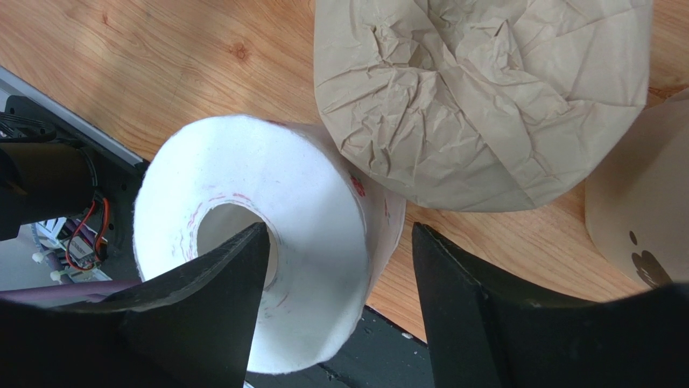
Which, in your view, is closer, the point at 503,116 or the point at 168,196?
the point at 503,116

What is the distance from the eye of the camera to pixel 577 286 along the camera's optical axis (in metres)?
0.207

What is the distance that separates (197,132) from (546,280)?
212 mm

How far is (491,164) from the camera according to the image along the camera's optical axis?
102 millimetres

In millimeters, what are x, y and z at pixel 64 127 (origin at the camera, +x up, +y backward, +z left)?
(57, -300, 240)

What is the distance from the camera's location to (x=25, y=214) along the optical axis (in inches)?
9.44

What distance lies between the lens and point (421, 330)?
24.0cm

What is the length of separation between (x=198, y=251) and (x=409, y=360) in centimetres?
17.5

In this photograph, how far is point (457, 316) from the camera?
0.296ft

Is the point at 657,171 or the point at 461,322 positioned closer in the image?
the point at 461,322

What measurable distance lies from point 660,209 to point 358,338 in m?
0.193

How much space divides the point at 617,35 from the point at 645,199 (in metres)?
0.079

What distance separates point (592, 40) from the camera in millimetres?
88

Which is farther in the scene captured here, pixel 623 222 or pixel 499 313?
pixel 623 222

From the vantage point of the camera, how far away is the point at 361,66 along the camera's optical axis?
0.106 m

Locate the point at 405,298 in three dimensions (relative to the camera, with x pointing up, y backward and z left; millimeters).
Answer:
(-73, -240, -45)

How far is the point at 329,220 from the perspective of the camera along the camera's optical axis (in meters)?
0.124
